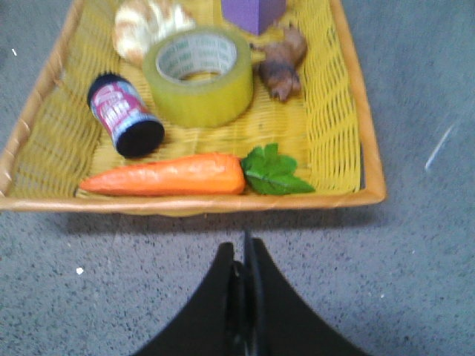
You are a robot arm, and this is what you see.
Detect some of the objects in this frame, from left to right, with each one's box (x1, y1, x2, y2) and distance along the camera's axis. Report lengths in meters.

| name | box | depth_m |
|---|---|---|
| yellow wicker basket | [0, 0, 386, 216] | 0.323 |
| orange toy carrot | [79, 153, 246, 196] | 0.296 |
| purple and black can | [87, 73, 165, 158] | 0.320 |
| beige croissant | [112, 0, 195, 66] | 0.410 |
| yellow tape roll | [142, 27, 253, 127] | 0.425 |
| brown ginger root | [251, 24, 307, 102] | 0.385 |

